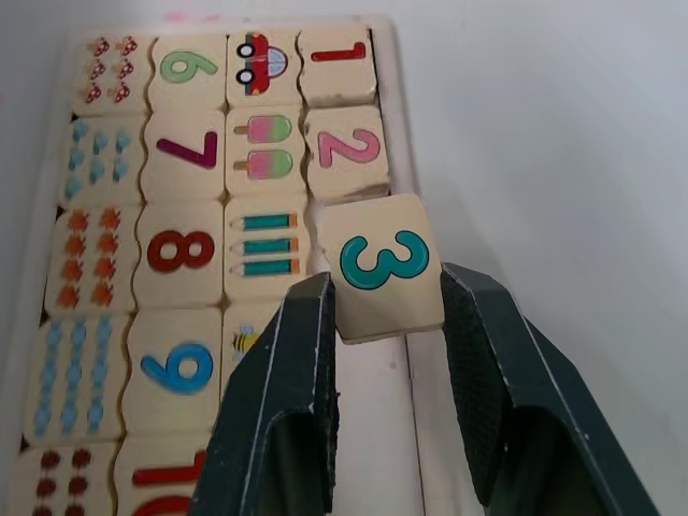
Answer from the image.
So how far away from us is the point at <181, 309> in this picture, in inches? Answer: roughly 5.5 in
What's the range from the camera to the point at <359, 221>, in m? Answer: roughly 0.106 m
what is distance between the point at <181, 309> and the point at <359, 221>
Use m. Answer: roughly 0.071 m
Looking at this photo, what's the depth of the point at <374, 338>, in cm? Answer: roughly 9.6 cm
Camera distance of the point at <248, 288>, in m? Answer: roughly 0.140 m
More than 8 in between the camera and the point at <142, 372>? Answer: no
